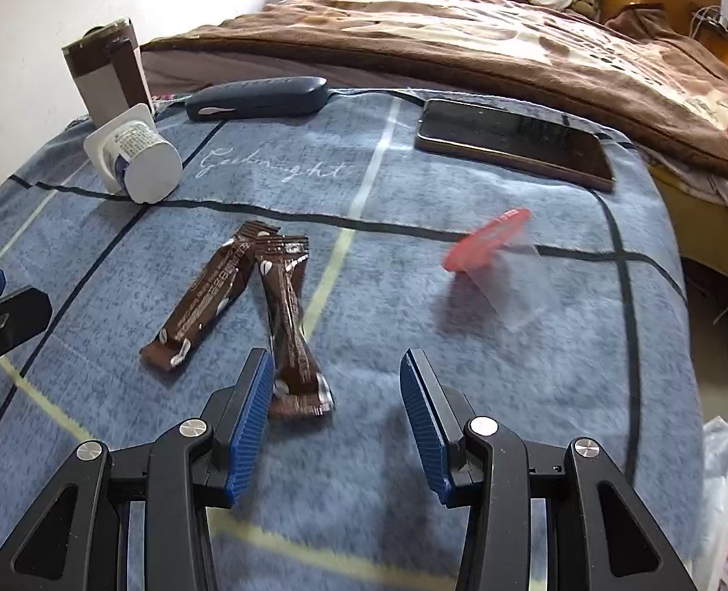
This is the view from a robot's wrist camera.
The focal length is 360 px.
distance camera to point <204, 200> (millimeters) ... 218
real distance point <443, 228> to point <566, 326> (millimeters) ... 83
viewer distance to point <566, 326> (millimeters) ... 148
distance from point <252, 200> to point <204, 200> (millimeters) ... 38
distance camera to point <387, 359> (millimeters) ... 148
